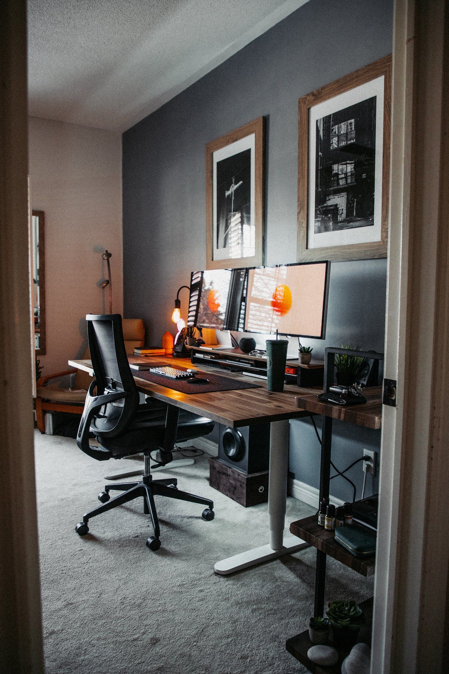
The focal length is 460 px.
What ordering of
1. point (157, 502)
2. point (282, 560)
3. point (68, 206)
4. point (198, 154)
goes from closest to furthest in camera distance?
point (282, 560) < point (157, 502) < point (198, 154) < point (68, 206)

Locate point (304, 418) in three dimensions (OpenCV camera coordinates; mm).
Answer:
(465, 474, 2668)

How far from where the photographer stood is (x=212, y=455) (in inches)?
132

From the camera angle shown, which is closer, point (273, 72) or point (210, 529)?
point (210, 529)

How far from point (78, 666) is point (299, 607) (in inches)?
30.8

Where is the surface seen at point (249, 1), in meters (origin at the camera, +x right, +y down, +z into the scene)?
(0.14, -1.90, 2.60)

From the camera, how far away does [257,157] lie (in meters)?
2.87

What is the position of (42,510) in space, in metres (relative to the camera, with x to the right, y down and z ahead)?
(-0.98, 0.94, 2.48)

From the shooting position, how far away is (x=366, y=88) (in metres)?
2.18

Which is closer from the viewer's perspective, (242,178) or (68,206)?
(242,178)

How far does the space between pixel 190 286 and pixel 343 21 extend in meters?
1.82

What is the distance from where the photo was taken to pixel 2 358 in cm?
74

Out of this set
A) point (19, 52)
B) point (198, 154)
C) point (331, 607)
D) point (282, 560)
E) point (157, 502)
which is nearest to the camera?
point (19, 52)

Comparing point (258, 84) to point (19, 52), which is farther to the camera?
point (258, 84)

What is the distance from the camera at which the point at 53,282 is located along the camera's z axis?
4477mm

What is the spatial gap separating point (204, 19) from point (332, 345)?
2121mm

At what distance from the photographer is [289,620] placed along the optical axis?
1628 millimetres

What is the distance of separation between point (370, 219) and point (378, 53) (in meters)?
0.75

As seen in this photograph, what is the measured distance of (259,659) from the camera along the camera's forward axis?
1451mm

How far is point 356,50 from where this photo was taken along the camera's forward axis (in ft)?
7.30

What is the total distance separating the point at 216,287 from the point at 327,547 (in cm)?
178

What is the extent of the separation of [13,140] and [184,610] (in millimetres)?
1625

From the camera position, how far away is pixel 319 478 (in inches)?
101
